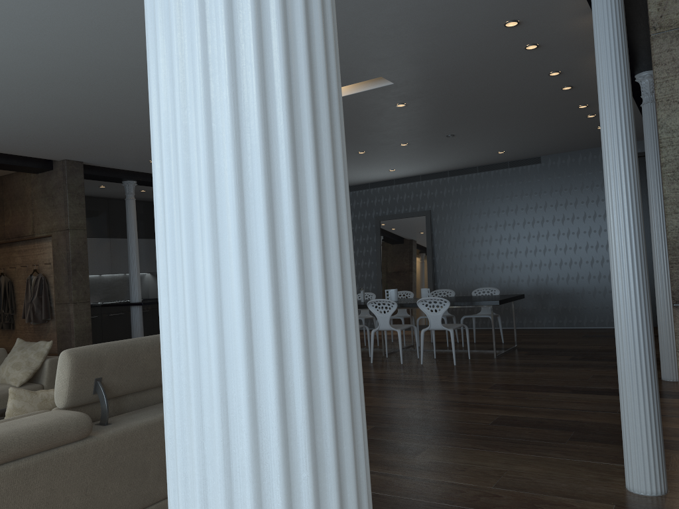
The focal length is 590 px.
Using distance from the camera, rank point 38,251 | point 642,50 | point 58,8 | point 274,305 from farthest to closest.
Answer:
1. point 38,251
2. point 642,50
3. point 58,8
4. point 274,305

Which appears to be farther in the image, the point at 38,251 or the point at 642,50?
the point at 38,251

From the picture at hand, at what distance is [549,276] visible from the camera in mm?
10184

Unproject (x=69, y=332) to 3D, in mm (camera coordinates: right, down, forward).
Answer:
(-3699, 1066, 8049)

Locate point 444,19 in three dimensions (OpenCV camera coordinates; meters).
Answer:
(0.77, -1.72, 4.30)

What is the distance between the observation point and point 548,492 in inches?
119

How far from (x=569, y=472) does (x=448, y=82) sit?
151 inches

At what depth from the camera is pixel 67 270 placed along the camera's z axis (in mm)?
8055

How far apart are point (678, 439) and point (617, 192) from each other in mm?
1844

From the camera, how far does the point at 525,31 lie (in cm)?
462

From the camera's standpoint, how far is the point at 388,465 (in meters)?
3.61

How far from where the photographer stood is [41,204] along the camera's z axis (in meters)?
8.37

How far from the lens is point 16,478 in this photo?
7.00 ft

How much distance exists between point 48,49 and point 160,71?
181 inches

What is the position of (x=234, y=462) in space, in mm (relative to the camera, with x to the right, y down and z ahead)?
(-79, 155, 440)

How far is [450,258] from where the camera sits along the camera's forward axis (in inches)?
438

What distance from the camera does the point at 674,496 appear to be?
2.89 meters

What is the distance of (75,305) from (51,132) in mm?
2518

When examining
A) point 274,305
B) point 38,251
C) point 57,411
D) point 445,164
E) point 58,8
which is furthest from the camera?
point 445,164

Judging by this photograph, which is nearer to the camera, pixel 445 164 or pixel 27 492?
pixel 27 492

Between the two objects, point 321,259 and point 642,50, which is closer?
point 321,259

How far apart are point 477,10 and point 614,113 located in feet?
5.32

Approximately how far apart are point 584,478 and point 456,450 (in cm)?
85
